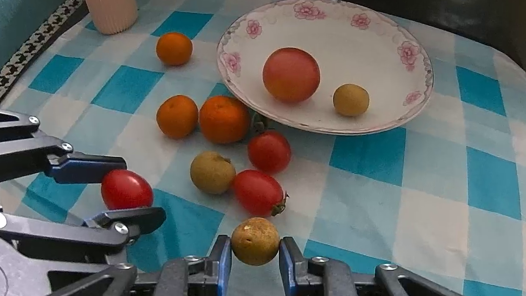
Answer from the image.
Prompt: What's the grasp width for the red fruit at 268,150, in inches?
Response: 1 inch

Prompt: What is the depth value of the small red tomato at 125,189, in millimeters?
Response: 168 millimeters

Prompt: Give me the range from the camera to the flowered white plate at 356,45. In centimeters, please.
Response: 27 centimeters

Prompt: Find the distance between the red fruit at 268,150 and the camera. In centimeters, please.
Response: 20 centimeters

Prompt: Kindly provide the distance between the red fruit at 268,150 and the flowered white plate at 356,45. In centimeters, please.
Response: 16 centimeters

